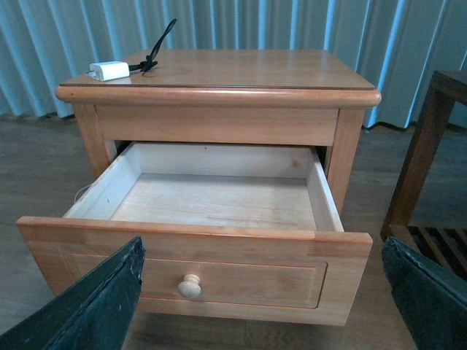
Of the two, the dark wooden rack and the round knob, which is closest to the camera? the round knob
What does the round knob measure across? Maybe 0.9 inches.
